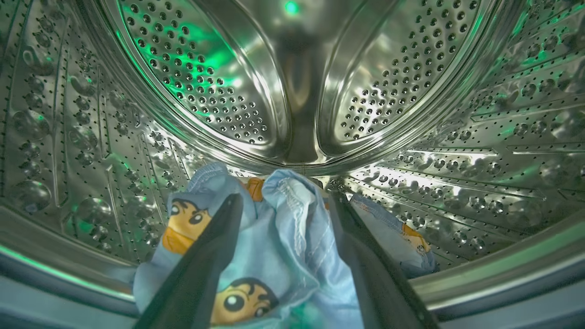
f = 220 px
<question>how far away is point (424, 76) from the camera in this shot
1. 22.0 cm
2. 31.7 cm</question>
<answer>2</answer>
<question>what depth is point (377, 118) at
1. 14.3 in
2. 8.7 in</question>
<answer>1</answer>
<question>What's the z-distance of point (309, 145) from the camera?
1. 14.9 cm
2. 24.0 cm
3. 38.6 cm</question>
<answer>3</answer>
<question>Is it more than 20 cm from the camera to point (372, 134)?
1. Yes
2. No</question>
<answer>1</answer>
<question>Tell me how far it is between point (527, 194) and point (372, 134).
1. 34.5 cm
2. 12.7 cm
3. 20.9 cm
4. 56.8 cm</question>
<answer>3</answer>
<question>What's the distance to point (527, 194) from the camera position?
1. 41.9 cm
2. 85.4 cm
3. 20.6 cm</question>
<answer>3</answer>
